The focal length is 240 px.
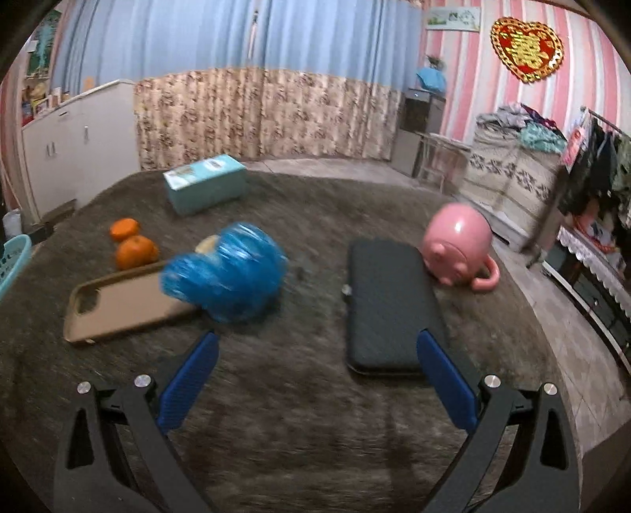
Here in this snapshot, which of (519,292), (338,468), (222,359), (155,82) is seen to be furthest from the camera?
(155,82)

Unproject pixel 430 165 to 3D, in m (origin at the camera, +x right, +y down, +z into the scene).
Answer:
(1.270, -1.046, 2.330)

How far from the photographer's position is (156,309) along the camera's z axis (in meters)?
0.174

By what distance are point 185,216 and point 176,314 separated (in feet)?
0.580

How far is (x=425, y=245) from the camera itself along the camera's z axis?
239 mm

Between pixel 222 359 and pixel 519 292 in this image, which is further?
pixel 519 292

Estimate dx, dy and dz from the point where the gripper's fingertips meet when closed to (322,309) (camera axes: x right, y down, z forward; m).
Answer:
(0.005, 0.005, 0.070)

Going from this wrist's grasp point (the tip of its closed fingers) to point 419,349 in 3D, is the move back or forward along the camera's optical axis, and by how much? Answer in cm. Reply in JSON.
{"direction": "back", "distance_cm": 2.6}

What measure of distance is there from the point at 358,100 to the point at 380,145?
637 millimetres

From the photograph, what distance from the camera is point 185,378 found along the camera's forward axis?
2.81 inches

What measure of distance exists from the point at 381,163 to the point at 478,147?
136.7 centimetres

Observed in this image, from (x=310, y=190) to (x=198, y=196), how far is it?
0.168 m

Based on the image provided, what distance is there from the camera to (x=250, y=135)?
2050 millimetres

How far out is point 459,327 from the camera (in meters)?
0.187

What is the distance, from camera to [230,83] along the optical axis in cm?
164.8

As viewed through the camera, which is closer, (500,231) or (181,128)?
(500,231)

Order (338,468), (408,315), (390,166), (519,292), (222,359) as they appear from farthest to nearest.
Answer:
(390,166)
(519,292)
(408,315)
(222,359)
(338,468)

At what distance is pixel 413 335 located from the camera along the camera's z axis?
16.5 cm

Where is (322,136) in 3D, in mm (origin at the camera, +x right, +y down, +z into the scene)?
(68, -1322, 2382)

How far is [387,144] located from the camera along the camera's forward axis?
2.648 m

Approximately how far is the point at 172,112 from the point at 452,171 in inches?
108.91

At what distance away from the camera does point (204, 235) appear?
0.267 m

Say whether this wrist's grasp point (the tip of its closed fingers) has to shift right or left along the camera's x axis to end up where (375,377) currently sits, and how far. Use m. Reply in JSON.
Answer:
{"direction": "right", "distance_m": 0.041}

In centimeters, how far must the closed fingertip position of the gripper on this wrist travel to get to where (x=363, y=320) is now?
5.9

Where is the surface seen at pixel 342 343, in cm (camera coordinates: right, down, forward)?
(2.0, 6.2, 17.4)

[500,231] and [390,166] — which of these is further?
[390,166]

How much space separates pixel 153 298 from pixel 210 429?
0.425 feet
